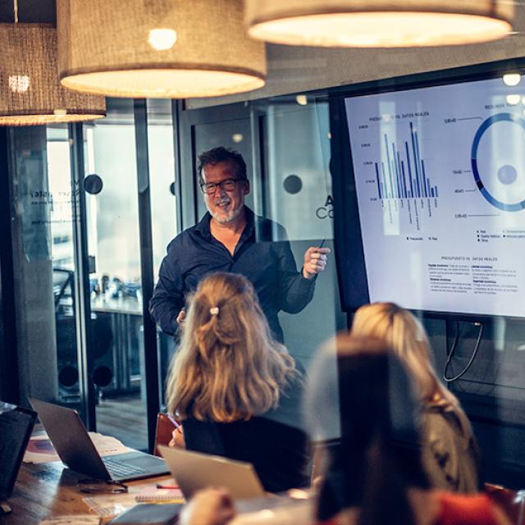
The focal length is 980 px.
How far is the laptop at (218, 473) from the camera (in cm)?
203.3
